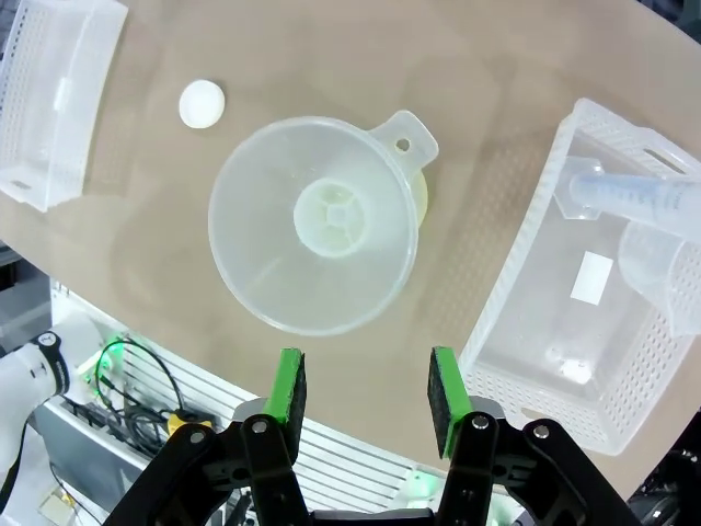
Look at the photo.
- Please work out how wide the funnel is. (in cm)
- 9.7 centimetres
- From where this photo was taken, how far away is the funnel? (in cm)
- 22.7 centimetres
